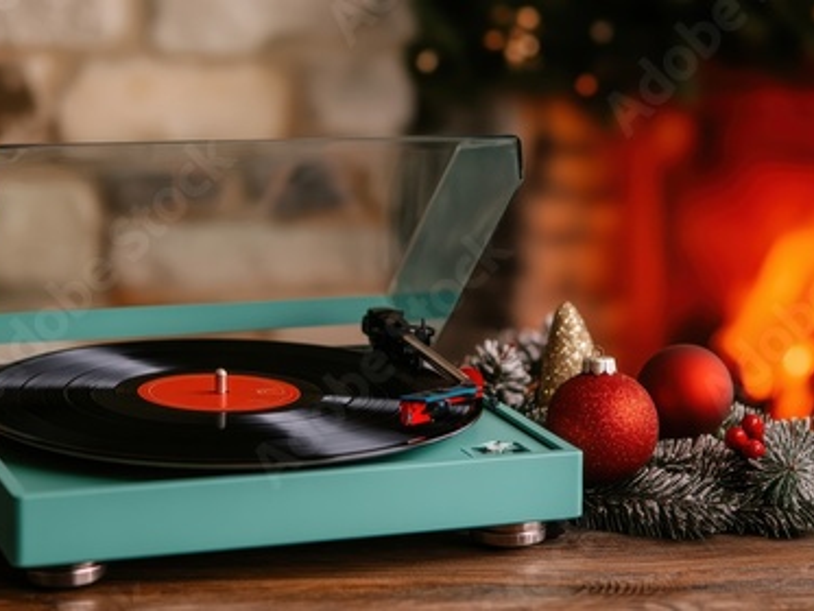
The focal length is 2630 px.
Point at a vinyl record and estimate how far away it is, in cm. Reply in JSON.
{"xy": [206, 420], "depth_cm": 147.6}
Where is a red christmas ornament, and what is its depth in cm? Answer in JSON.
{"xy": [605, 420], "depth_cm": 152.9}
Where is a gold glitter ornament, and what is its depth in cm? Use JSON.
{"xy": [564, 352], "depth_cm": 166.0}
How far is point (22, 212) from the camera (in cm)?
155.7
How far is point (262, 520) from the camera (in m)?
1.425
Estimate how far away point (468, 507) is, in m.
1.463
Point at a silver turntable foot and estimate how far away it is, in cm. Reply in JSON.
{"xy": [66, 574], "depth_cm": 141.6}
